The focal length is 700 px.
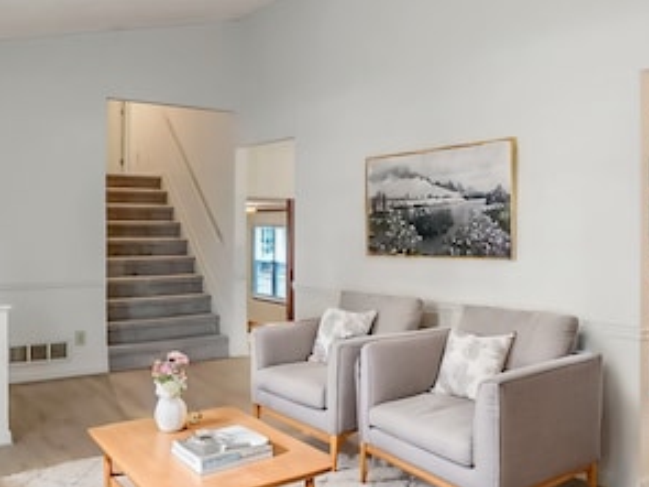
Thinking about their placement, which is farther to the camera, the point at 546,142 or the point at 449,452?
the point at 546,142

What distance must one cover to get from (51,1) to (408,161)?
2.62 metres

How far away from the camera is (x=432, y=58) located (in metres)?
4.52

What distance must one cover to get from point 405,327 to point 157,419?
1.60 m

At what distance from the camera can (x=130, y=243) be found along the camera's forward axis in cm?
800

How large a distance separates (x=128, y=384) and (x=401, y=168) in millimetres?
2951

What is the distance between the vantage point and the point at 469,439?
2.99 m

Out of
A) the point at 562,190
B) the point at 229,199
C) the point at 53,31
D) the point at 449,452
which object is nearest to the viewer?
the point at 449,452

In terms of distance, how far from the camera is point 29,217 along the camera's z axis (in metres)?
6.29

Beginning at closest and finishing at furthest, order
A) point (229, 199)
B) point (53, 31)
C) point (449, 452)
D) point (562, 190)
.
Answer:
point (449, 452) → point (562, 190) → point (53, 31) → point (229, 199)

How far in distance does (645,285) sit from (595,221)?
418mm

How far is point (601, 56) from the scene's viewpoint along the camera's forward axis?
3.37 m

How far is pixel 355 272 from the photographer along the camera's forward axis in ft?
17.6

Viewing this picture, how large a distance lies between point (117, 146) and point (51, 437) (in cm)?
508

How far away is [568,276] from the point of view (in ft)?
11.8

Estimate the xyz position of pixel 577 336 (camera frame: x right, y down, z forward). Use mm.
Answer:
(1300, 477, 3463)

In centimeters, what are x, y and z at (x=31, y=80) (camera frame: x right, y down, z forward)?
(-233, -134, 625)

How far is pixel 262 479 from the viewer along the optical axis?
2.70 m

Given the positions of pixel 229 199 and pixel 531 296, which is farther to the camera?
pixel 229 199

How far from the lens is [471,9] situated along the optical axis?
4.19 metres

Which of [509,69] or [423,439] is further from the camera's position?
[509,69]

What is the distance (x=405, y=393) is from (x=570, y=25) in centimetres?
214

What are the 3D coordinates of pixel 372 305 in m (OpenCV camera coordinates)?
(0.34, 0.40, 4.68)
